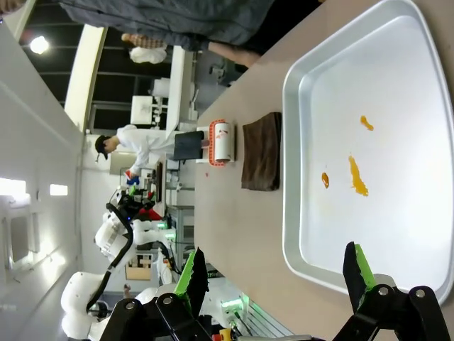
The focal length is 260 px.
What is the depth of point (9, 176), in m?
2.16
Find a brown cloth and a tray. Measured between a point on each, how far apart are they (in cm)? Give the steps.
Brown cloth: at (260, 175), depth: about 53.9 cm
Tray: at (377, 71), depth: about 26.9 cm
Difference in the image plane: about 17.6 cm
Depth difference = 53.9 - 26.9 = 27.0 cm
Straight-line distance = sqrt(difference in the image plane^2 + depth difference^2) = sqrt(17.6^2 + 27.0^2) = 32.2 cm
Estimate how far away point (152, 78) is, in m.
5.52
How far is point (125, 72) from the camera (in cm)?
531.7
